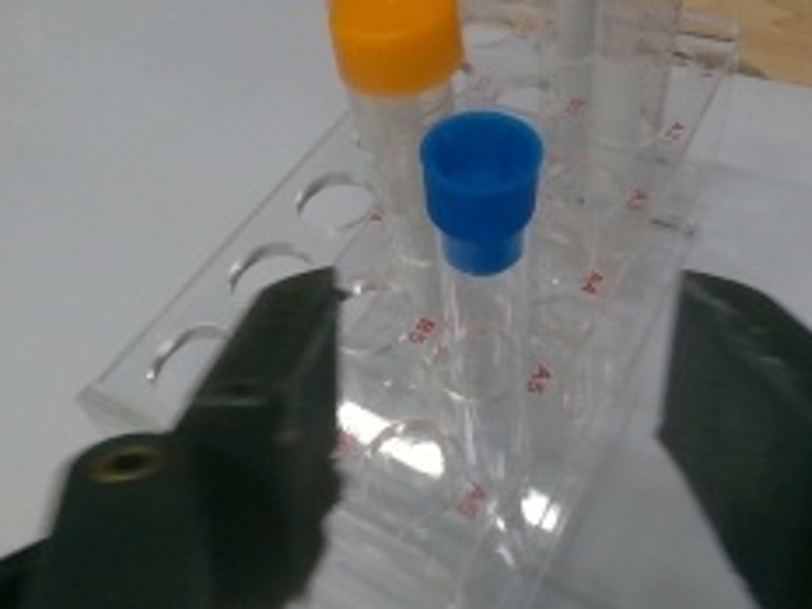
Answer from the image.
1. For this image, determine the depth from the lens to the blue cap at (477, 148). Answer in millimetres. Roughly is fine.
103 mm.
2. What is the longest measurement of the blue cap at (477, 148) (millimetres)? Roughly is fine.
23 mm.
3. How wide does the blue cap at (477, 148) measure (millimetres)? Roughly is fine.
14 mm.
